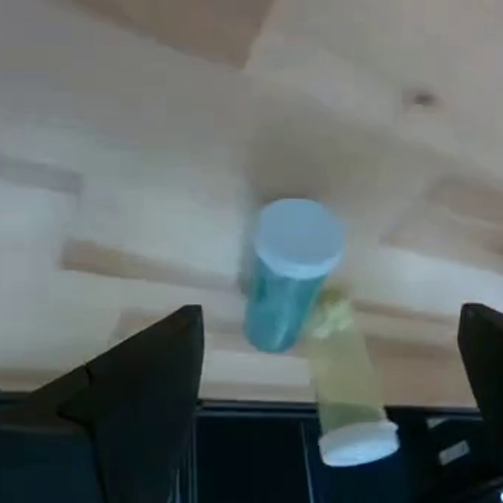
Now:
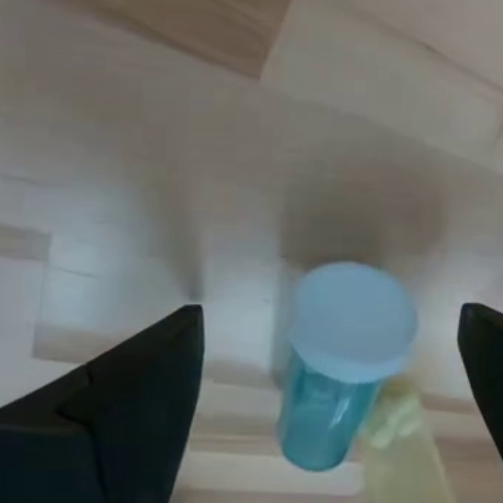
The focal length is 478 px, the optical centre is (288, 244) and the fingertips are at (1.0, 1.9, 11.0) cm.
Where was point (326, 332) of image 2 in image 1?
[279, 244]
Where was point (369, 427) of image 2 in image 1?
[314, 323]
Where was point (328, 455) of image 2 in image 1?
[284, 338]
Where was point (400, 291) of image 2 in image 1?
[332, 218]
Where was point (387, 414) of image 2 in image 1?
[327, 314]
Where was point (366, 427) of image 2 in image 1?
[312, 323]
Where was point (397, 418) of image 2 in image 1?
[335, 317]
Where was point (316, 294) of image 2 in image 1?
[272, 220]
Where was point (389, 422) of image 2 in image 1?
[328, 320]
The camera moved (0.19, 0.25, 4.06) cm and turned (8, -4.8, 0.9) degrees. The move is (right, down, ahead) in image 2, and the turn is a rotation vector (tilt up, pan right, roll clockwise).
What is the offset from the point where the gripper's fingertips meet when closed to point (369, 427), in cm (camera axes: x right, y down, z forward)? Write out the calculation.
Same point in image 1: (314, 323)
Lens distortion: small
With the camera's turn undone = (314, 323) rotated by (-8, 4.8, -0.9) degrees = (358, 394)
Disparity in y = 394 - 427 = -33 px
Pixels from centre = 394 - 244 = 150 px
Depth = (focal length * move down - pixels from centre * move ahead) / disparity = (478 * 0.25 - 150 * 4.06) / (-33) = (119.5 - 609) / (-33) = -489.5 / (-33) = 14.8 cm
Right of the camera = (x - centre x) * depth / focal length = (369 - 288) * 14.8 / 478 = 2.5 cm
Down from the camera = (y - centre y) * depth / focal length = (427 - 244) * 14.8 / 478 = 5.7 cm
From the fingertips = (right, down, depth) - fingertips = (2.5, 5.7, 14.8) - (1.0, 1.9, 11.0) = (1.5, 3.8, 3.8) cm
Between the fingers? no
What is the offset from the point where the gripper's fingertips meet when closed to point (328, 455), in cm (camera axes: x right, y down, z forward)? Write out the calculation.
Same point in image 1: (284, 338)
Lens distortion: small
With the camera's turn undone = (284, 338) rotated by (-8, 4.8, -0.9) degrees = (327, 410)
Disparity in y = 410 - 455 = -45 px
Pixels from centre = 410 - 244 = 166 px
Depth = (focal length * move down - pixels from centre * move ahead) / disparity = (478 * 0.25 - 166 * 4.06) / (-45) = (119.5 - 673.96) / (-45) = -554.46 / (-45) = 12.3 cm
Right of the camera = (x - centre x) * depth / focal length = (328 - 288) * 12.3 / 478 = 1.0 cm
Down from the camera = (y - centre y) * depth / focal length = (455 - 244) * 12.3 / 478 = 5.4 cm
From the fingertips = (right, down, depth) - fingertips = (1.0, 5.4, 12.3) - (1.0, 1.9, 11.0) = (0.0, 3.5, 1.3) cm
Between the fingers? no
